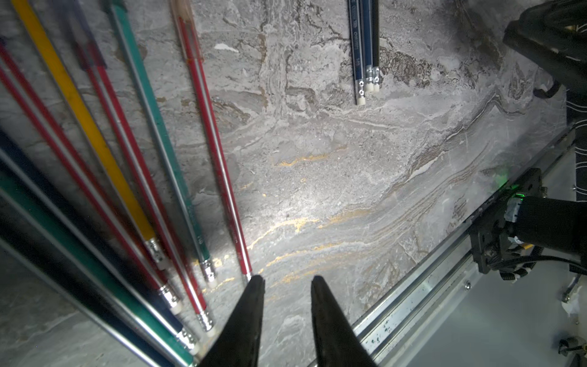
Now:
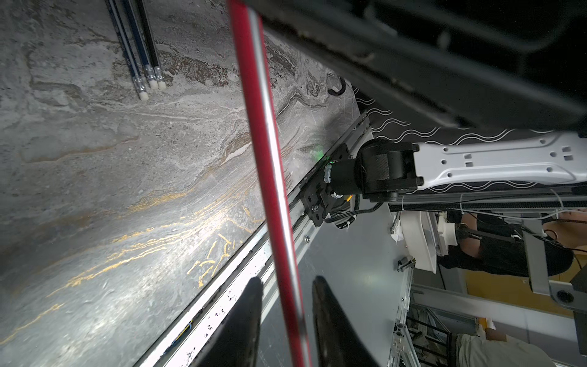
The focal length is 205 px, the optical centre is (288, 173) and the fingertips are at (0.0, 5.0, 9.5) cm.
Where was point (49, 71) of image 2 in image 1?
[297, 75]
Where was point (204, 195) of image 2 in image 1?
[384, 215]
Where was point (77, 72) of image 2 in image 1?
[315, 75]
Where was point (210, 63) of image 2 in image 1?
[418, 58]
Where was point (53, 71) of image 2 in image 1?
[300, 75]
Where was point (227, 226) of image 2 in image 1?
[396, 252]
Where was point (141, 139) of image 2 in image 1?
[348, 149]
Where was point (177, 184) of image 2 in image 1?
[366, 200]
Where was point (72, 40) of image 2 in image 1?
[317, 40]
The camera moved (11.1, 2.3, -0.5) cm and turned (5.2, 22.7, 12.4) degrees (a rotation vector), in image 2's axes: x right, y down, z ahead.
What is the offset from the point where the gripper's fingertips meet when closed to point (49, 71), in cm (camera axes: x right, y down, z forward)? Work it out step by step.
Same point in image 1: (297, 75)
Lens distortion: small
With the camera's turn undone = (297, 75) rotated by (-5.2, -22.7, -12.4) degrees = (194, 99)
Shift in x = 194 − 49 = 145 px
Pixels from centre = 194 − 288 = -94 px
Depth = (focal length × move right − pixels from centre × move ahead) ÷ shift = (205 × 11.1 − (-94) × (-0.5)) ÷ 145 = (2275.5 − 47) ÷ 145 = 2228.5 ÷ 145 = 15.4 cm
Right of the camera ≈ -18.1 cm
Down from the camera ≈ -7.2 cm
Offset = (right, down, depth) − fingertips = (-18.1, -7.2, 15.4) − (0.0, 5.0, 9.5) = (-18.1, -12.2, 5.9) cm
If I closed now, would that point be between the fingertips? no
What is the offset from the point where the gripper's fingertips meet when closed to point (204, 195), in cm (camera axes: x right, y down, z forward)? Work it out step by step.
Same point in image 1: (384, 215)
Lens distortion: small
With the camera's turn undone = (384, 215) rotated by (-5.2, -22.7, -12.4) degrees = (306, 218)
Shift in x = 306 − 204 = 102 px
Pixels from centre = 306 − 288 = 18 px
Depth = (focal length × move right − pixels from centre × move ahead) ÷ shift = (205 × 11.1 − 18 × (-0.5)) ÷ 102 = (2275.5 − (-9)) ÷ 102 = 2284.5 ÷ 102 = 22.4 cm
Right of the camera ≈ -9.2 cm
Down from the camera ≈ 2.2 cm
Offset = (right, down, depth) − fingertips = (-9.2, 2.2, 22.4) − (0.0, 5.0, 9.5) = (-9.2, -2.8, 12.9) cm
If I closed now, would that point be between the fingertips? no
